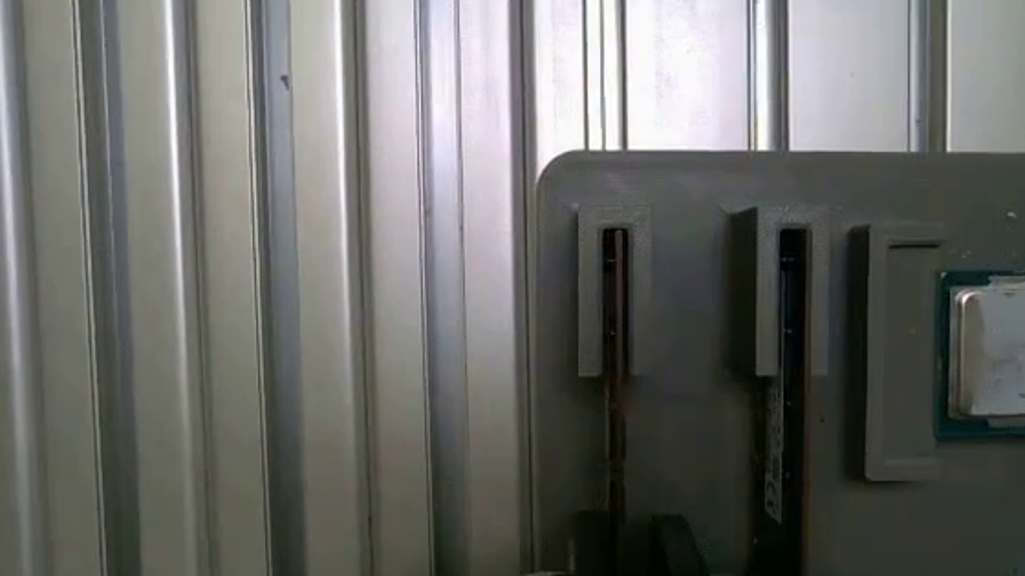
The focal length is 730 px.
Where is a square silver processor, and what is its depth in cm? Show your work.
Position in the image: (1020, 342)
Endpoints: (1018, 421), (1022, 277)
Size in pixels = sqrt((1022 - 1018)^2 + (421 - 277)^2) = 144 px
True size ≈ 3.2 cm
Distance = focal length * true size / size in pixels = 730 * 3.2 / 144 = 16.2 cm
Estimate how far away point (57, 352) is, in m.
0.17
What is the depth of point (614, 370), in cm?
15.5
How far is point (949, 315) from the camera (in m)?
0.16
